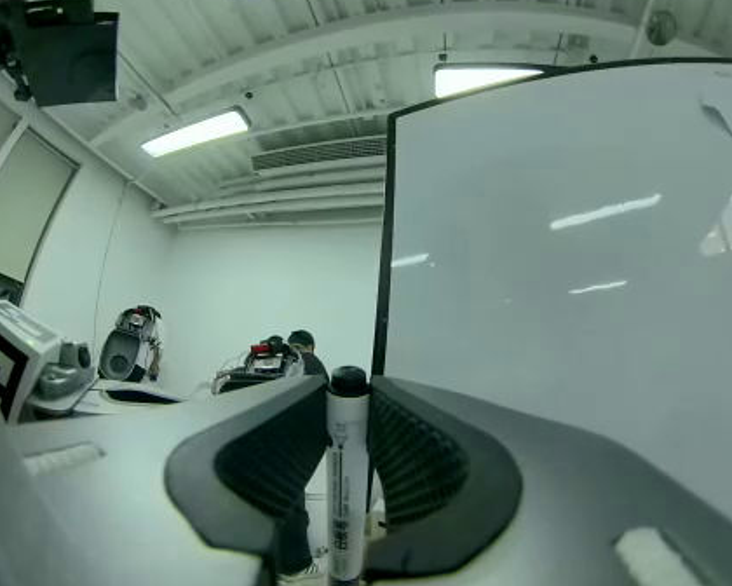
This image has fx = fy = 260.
By my estimate, point <154, 288> is 10.3 ft from the camera.
Looking at the marker near <347, 490> and point <213, 34>, what sits nearer the lens is the marker near <347, 490>.
Relative to the camera, point <372, 84> sits at a depth of 4.8 ft.
In the real scene, the marker near <347, 490> and point <372, 84> are separated by 6.7 ft, point to point.
The distance of point <272, 332> from point <452, 224> is about 8.6 ft.
Point <358, 152> and point <213, 34> are 4.5 ft apart.
Point <452, 224> has a depth from the camera of 1.3 ft.
